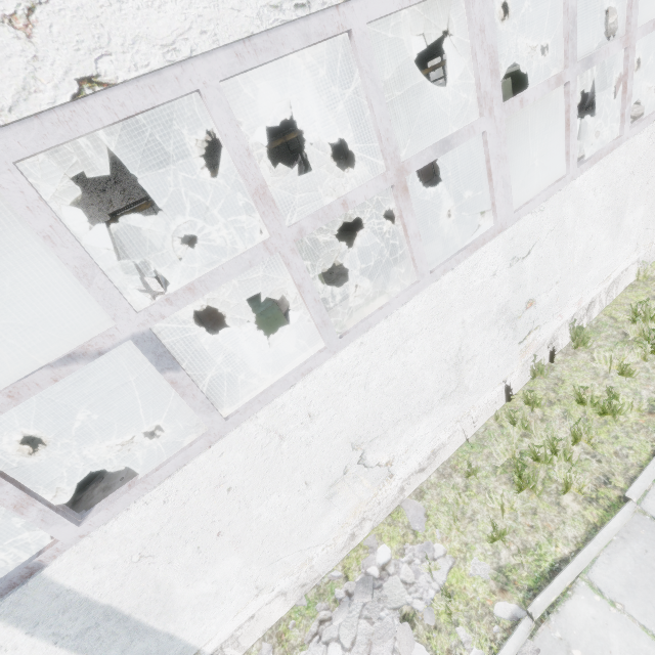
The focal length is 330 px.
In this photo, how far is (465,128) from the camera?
3.28 meters

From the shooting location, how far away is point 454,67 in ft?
97.6

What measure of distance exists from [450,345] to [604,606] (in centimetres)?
282

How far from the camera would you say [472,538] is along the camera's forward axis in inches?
154

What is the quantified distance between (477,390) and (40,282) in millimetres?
19850

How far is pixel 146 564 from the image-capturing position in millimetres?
2914

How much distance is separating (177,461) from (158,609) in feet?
5.23

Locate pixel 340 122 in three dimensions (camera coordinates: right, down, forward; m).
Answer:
(0.82, -13.19, 21.05)

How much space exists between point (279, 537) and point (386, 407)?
186 cm

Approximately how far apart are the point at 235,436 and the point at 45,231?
6.74ft

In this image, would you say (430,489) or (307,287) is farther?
(430,489)

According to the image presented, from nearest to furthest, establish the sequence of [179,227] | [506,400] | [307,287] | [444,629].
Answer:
[307,287] → [444,629] → [506,400] → [179,227]

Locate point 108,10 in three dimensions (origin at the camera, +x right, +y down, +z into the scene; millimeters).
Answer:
(-1204, -1745, 1805)

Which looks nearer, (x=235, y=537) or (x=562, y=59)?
(x=235, y=537)

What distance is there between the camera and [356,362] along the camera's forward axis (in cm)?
343

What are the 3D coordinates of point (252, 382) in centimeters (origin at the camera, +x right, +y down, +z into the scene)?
(-190, 139, 829)

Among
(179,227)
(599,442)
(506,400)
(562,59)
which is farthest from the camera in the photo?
(179,227)

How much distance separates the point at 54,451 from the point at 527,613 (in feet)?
28.4

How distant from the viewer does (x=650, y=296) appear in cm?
578

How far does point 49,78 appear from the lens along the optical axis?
177 cm

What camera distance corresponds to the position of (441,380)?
422 cm

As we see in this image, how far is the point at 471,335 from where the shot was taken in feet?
14.0
